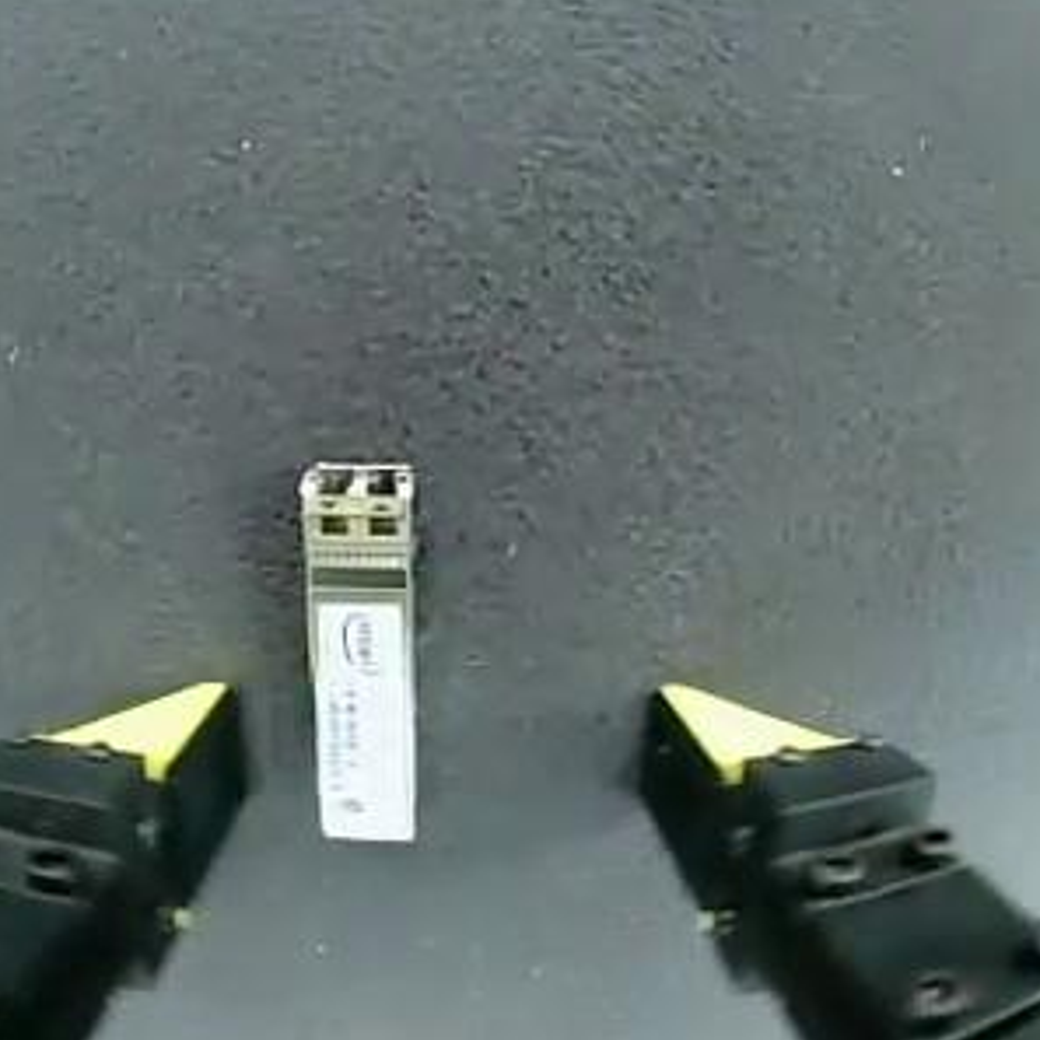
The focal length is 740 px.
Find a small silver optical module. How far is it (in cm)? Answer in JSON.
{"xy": [355, 505], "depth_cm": 8.9}
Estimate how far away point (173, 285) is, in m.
0.098
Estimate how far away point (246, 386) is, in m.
0.098
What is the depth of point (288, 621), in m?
0.099
